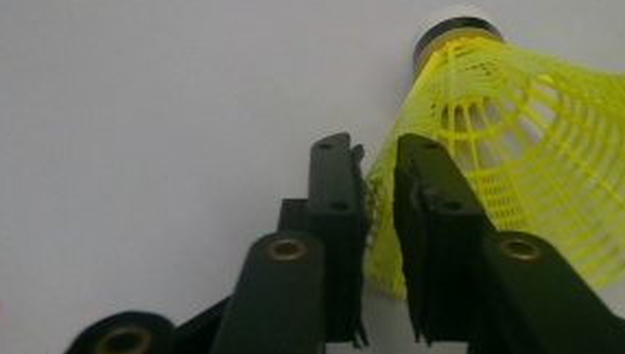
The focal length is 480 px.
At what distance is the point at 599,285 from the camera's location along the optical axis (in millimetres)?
111

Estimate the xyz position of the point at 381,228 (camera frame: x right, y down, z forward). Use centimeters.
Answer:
(1.4, 1.0, 9.7)

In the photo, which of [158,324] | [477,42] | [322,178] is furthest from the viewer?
[477,42]

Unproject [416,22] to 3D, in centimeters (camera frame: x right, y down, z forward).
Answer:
(3.7, -5.4, 16.3)

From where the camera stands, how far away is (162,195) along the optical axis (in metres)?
0.13

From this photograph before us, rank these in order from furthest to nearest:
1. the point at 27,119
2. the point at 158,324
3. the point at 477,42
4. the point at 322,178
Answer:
the point at 27,119
the point at 477,42
the point at 322,178
the point at 158,324

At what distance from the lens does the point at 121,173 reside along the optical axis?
134 mm

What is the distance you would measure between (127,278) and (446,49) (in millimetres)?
93

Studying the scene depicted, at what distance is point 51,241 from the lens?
12.4 cm

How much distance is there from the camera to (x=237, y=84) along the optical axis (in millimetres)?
149

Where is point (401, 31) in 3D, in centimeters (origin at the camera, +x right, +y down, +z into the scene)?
(3.1, -5.1, 16.1)

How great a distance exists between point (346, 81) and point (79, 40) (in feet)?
0.30

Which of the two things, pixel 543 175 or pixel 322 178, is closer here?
pixel 322 178

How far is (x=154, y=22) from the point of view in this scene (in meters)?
0.16

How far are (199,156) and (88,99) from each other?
4.2 centimetres

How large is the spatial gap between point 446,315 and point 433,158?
0.03 m

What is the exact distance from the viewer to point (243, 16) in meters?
0.16

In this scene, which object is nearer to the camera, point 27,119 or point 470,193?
point 470,193

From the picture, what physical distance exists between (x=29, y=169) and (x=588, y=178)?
14.8 centimetres

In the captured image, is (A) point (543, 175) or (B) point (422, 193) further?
(A) point (543, 175)

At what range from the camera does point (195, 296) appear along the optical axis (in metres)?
0.12

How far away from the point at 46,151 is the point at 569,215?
0.455 feet

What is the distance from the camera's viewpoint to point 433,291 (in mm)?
73
